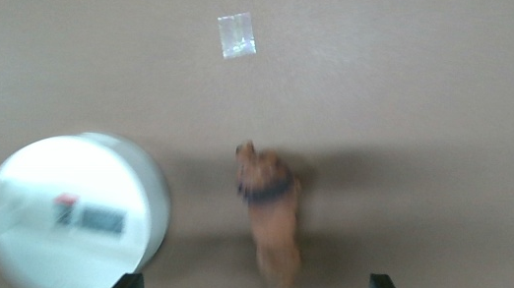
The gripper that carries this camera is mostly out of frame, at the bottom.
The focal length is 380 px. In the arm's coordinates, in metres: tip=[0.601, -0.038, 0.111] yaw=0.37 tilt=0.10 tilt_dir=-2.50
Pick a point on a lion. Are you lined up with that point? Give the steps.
Lion: at (273, 223)
Going straight down, the gripper lands at: (275, 226)
Error right in the image ≈ -0.002 m
Error up in the image ≈ 0.002 m
Image right, in the arm's axes = (cos(yaw), sin(yaw)) = (cos(0.37), sin(0.37)) = (0.932, 0.362)
Image up, in the arm's axes = (-sin(yaw), cos(yaw)) = (-0.362, 0.932)
Move = error right × image right + error up × image up = -0.002 × (0.932, 0.362) + 0.002 × (-0.362, 0.932) = (-0.003, 0.001) m
Target = tip + move = (0.601, -0.038) + (-0.003, 0.001) = (0.598, -0.037) m
Distance to move = √((-0.003)² + 0.001²) = 0.003 m
Lined up (within 0.02 m)? 0.003 < 0.02, so yes
